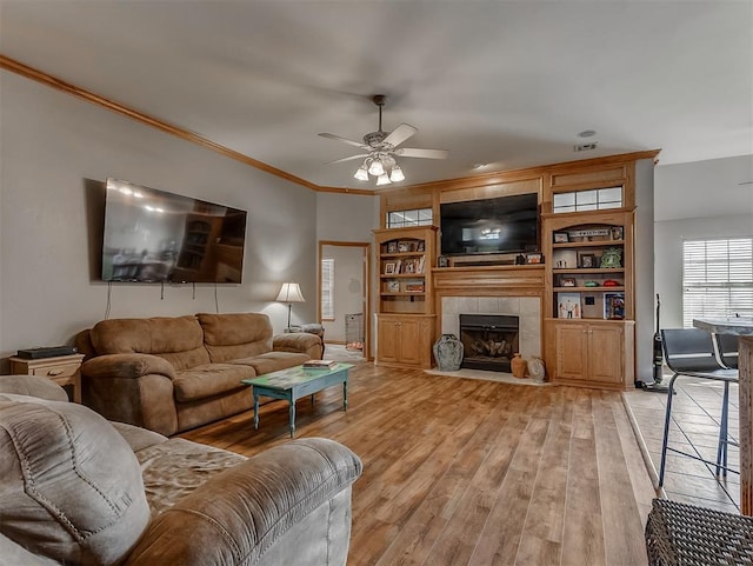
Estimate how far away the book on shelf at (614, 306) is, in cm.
490.6
